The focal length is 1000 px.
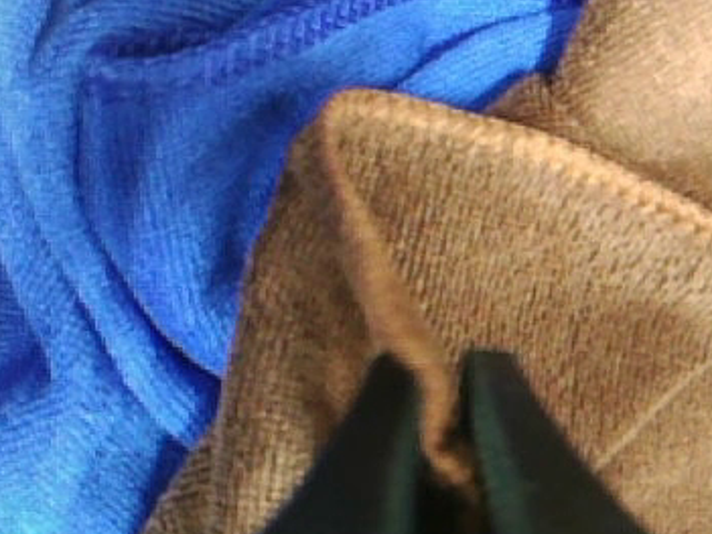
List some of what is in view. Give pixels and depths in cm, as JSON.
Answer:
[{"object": "blue cloth", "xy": [59, 167], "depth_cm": 13.4}, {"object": "towel", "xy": [607, 307], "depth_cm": 15.4}]

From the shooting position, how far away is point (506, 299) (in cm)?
15.1

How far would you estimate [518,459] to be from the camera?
0.092 meters

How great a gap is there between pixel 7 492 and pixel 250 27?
0.072 meters

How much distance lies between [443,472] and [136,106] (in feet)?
0.204

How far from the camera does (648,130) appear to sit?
6.17 inches

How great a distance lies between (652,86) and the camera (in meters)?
0.153

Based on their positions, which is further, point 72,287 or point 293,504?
point 72,287

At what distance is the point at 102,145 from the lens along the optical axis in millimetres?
132

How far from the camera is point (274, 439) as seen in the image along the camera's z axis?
131 mm

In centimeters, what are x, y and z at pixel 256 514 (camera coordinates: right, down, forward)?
(-1.2, 3.0, 13.0)

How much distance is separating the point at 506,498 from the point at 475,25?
10.7 cm

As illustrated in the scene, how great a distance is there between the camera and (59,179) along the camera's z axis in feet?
0.441

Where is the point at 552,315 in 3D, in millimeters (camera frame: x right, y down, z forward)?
(30, 8, 153)

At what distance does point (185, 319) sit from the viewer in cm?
14.5

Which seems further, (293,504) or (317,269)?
(317,269)

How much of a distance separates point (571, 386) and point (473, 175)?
0.121 feet

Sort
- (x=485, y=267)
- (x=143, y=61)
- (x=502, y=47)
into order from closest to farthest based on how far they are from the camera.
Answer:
(x=143, y=61)
(x=485, y=267)
(x=502, y=47)
